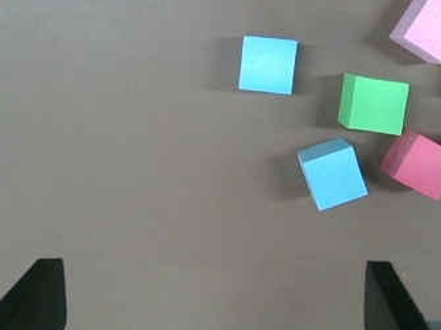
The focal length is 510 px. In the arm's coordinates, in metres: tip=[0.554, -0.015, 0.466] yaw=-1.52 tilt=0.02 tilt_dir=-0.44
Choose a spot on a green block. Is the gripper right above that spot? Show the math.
Green block: at (374, 105)
Going straight down, the gripper lands at: (234, 122)
Offset right in the image ≈ 0.159 m
Offset up in the image ≈ 0.023 m
Image right, in the arm's axes = (cos(yaw), sin(yaw)) = (cos(-1.52), sin(-1.52)) = (0.051, -0.999)
Image up, in the arm's axes = (-sin(yaw), cos(yaw)) = (0.999, 0.051)
Move = offset right × image right + offset up × image up = 0.159 × (0.051, -0.999) + 0.023 × (0.999, 0.051) = (0.031, -0.158) m
New position = tip + move = (0.554, -0.015) + (0.031, -0.158) = (0.585, -0.173) m
Length of the move = √(0.031² + (-0.158)²) = 0.161 m
Lined up (within 0.02 m)? 0.161 ≥ 0.02, so no
